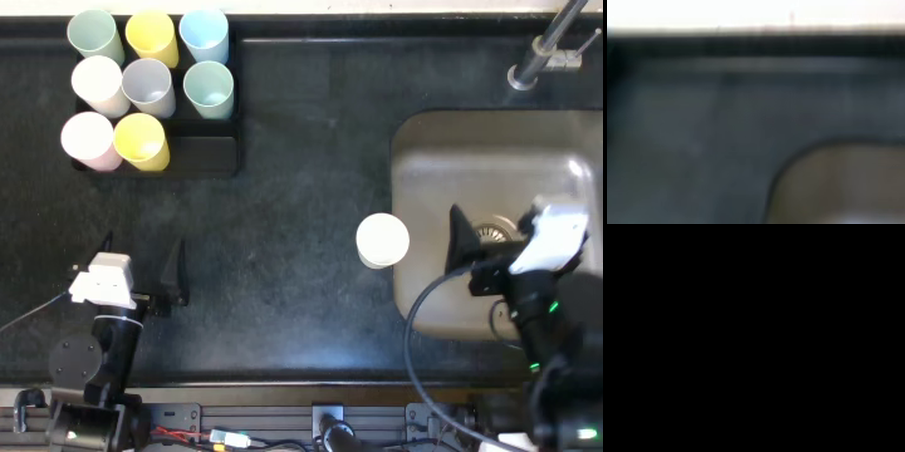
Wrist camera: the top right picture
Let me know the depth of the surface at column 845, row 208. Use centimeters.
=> ~44 cm
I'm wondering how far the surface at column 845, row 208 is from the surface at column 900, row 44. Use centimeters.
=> ~22 cm
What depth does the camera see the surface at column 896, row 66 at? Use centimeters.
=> ~48 cm
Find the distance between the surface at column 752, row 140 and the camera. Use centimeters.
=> ~45 cm
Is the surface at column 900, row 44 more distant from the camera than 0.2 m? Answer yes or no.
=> yes
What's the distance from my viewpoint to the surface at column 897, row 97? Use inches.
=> ~18 in
